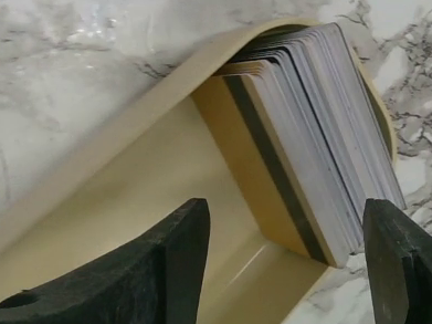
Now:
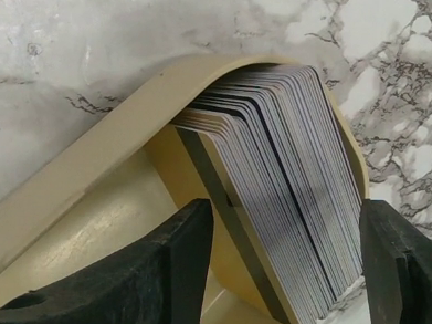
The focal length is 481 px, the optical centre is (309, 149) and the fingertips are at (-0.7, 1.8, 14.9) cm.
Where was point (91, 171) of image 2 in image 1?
[146, 122]
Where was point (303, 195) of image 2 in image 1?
[331, 132]
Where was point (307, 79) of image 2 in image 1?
[332, 32]
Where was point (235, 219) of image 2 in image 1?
[277, 161]
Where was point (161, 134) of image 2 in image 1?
[207, 83]
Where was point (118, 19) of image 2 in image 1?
out of view
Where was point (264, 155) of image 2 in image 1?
[296, 95]
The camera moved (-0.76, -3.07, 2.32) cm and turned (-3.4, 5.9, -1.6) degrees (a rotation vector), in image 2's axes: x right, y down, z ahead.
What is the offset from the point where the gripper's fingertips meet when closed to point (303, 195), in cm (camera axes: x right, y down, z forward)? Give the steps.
In image 1: (331, 132)
Lens distortion: small
Corrected for the turn = (331, 132) rotated by (3.4, -5.9, 1.6) degrees = (282, 103)
Parallax in y = 103 - 195 = -92 px
Pixels from centre = 103 - 149 = -46 px
Depth = (focal length · move down - pixels from centre · move ahead) / parallax = (481 · (-3.07) - (-46) · 2.32) / (-92) = (-1476.67 - (-106.72)) / (-92) = -1369.95 / (-92) = 14.9 cm
Right of the camera = (x - centre x) · depth / focal length = (303 - 309) · 14.9 / 481 = -0.2 cm
Down from the camera = (y - centre y) · depth / focal length = (195 - 149) · 14.9 / 481 = 1.4 cm
From the fingertips = (right, down, depth) - fingertips = (-0.2, 1.4, 14.9) - (-0.7, 1.8, 14.9) = (0.5, -0.4, 0.0) cm
Between the fingers? yes
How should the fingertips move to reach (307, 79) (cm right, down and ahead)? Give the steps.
In image 1: (332, 32)
Lens distortion: small
Corrected for the turn = (332, 32) rotated by (3.4, -5.9, 1.6) degrees = (286, 1)
Parallax in y = 1 - 79 = -78 px
Pixels from centre = 1 - 149 = -148 px
Depth = (focal length · move down - pixels from centre · move ahead) / parallax = (481 · (-3.07) - (-148) · 2.32) / (-78) = (-1476.67 - (-343.36)) / (-78) = -1133.31 / (-78) = 14.5 cm
Right of the camera = (x - centre x) · depth / focal length = (307 - 309) · 14.5 / 481 = -0.1 cm
Down from the camera = (y - centre y) · depth / focal length = (79 - 149) · 14.5 / 481 = -2.1 cm
From the fingertips = (right, down, depth) - fingertips = (-0.1, -2.1, 14.5) - (-0.7, 1.8, 14.9) = (0.6, -3.9, -0.4) cm
Between the fingers? no
